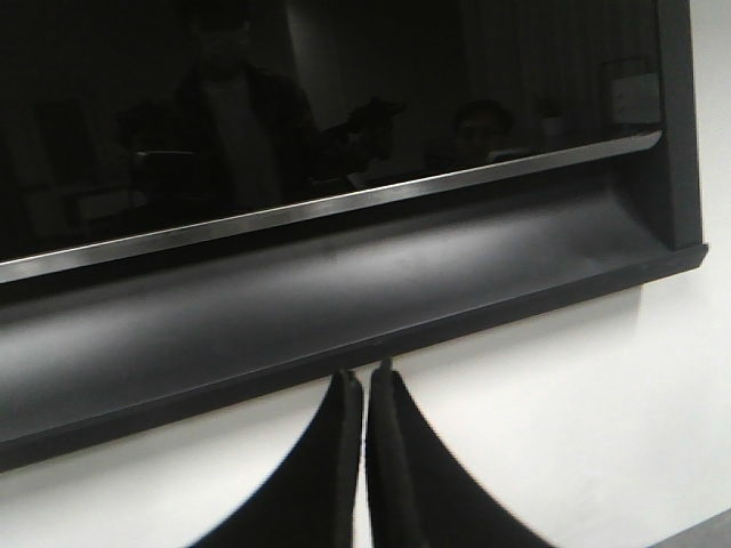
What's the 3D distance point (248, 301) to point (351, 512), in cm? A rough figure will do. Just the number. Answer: 37
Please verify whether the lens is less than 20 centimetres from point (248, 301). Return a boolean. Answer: false
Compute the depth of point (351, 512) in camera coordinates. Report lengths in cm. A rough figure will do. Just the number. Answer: 7
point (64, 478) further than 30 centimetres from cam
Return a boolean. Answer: true
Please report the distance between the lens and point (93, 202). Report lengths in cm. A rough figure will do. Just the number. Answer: 38
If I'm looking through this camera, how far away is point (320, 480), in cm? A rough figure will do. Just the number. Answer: 7
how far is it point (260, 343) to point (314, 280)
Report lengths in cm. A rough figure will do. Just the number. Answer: 6
